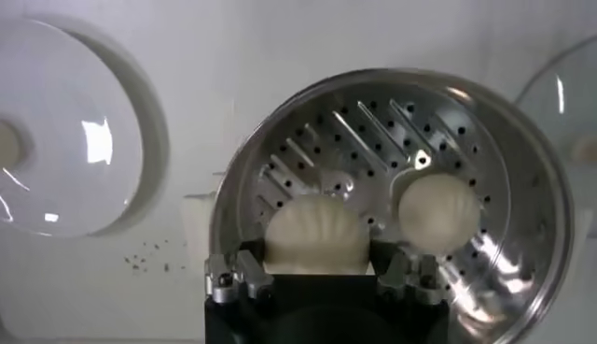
Measured in 3D, the distance from the spot at column 66, row 295 to the spot at column 132, row 59 is 44.1 centimetres.
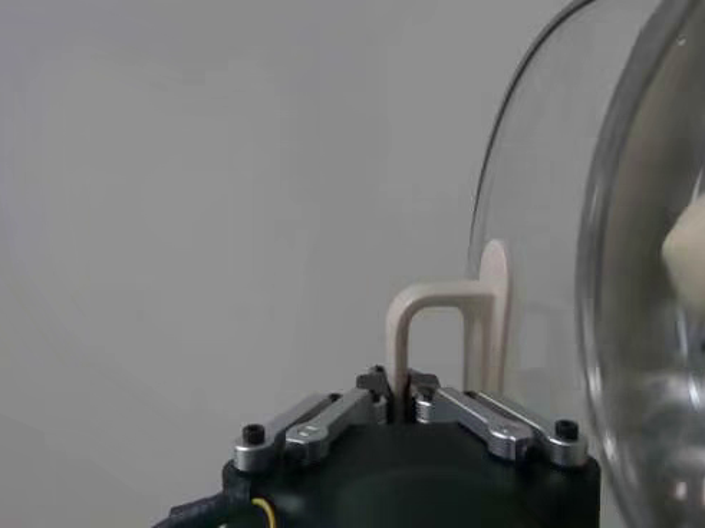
Measured in 3D, the distance from the spot at column 287, row 336 to the handle located at column 450, row 329 is 18.3 centimetres.
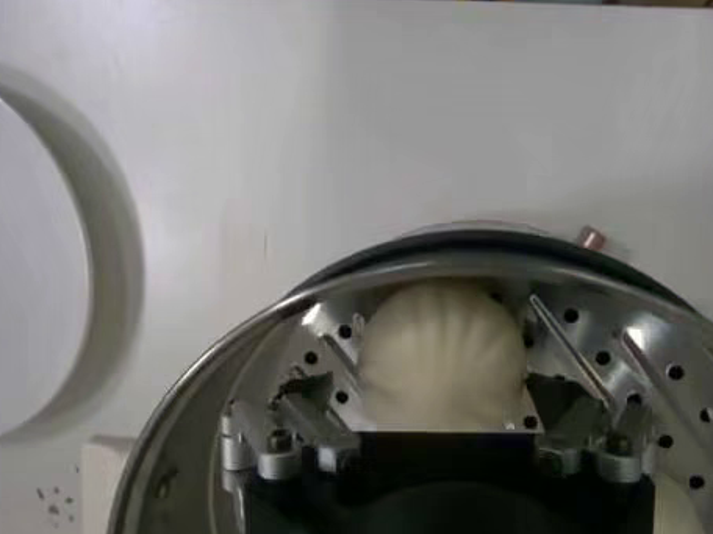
Measured in 3D, the distance from the baozi located at column 441, row 356 to the spot at column 282, row 455 is 10.0 centimetres.
